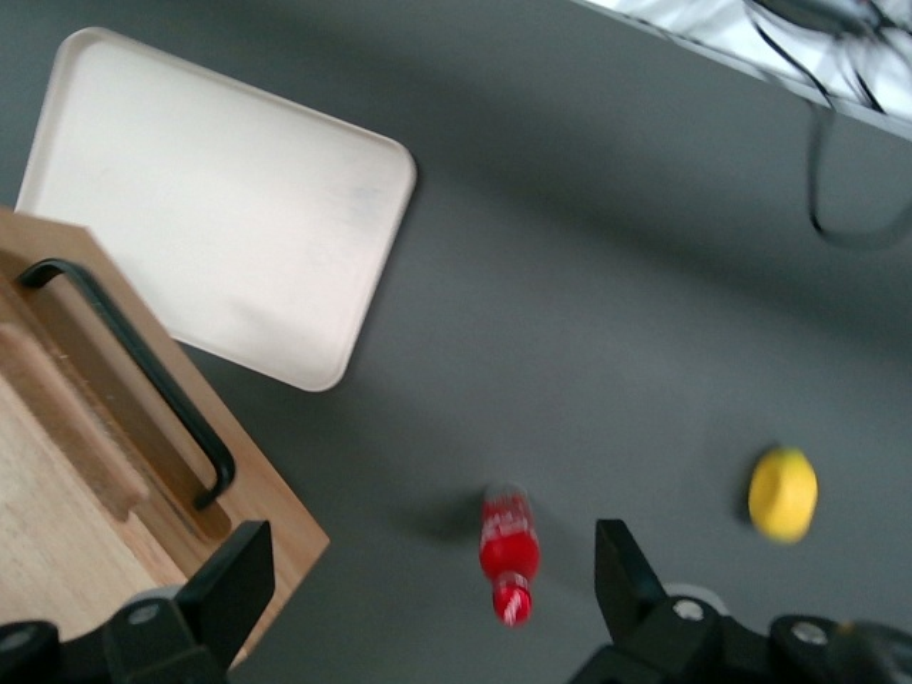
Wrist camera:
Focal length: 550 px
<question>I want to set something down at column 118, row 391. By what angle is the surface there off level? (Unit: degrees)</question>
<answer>about 85°</answer>
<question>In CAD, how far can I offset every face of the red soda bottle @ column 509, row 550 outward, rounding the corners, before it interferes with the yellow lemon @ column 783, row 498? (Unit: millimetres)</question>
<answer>about 220 mm</answer>
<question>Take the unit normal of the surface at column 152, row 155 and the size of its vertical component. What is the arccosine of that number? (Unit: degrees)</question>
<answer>about 0°</answer>
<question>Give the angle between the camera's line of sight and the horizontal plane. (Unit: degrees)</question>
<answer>about 84°</answer>
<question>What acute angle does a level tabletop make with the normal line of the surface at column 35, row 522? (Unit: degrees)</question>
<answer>about 77°</answer>
